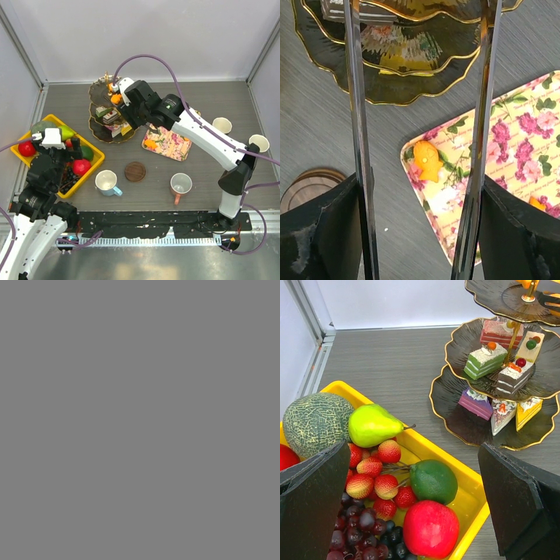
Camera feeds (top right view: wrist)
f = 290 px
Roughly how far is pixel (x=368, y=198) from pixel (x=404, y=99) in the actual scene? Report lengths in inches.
9.9
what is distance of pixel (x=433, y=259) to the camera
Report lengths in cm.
42.6
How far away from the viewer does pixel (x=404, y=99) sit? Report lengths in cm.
36.9
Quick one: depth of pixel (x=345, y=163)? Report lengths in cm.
39.5
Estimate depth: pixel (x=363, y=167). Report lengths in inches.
5.1
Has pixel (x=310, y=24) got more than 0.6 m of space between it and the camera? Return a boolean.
false
